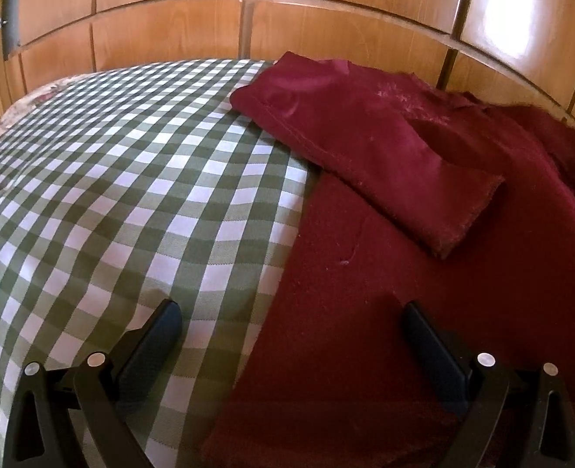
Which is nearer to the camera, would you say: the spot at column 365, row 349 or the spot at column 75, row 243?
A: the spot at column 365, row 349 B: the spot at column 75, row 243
A
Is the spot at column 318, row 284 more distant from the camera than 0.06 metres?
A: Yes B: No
A
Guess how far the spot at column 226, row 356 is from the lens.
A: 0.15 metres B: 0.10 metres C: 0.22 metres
B
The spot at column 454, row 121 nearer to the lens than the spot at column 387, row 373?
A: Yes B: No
B
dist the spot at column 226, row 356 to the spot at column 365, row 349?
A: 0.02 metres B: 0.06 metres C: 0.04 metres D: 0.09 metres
B
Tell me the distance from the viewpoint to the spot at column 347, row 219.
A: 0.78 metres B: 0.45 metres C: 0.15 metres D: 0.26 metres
C
